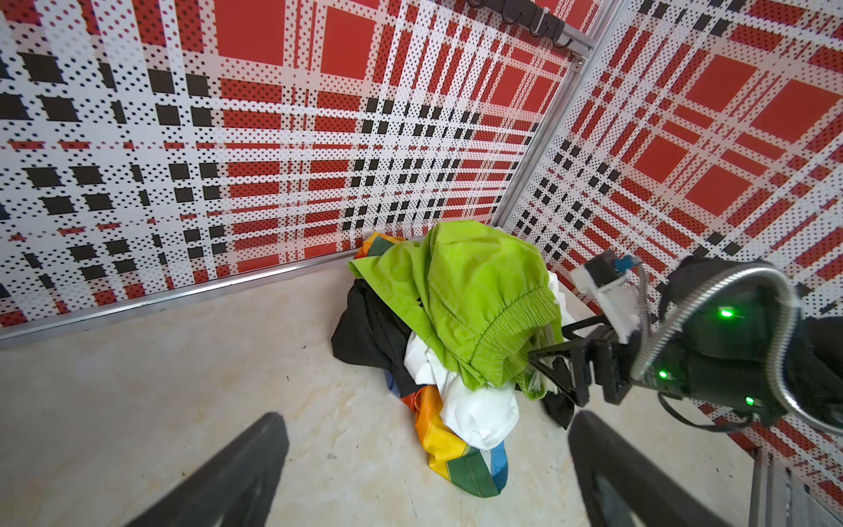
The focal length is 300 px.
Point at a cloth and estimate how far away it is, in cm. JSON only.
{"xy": [461, 282], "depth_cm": 40.5}
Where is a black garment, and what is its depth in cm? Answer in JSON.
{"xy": [370, 337], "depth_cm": 42.4}
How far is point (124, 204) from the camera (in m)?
0.36
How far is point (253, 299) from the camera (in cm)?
46.8
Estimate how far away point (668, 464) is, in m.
0.50
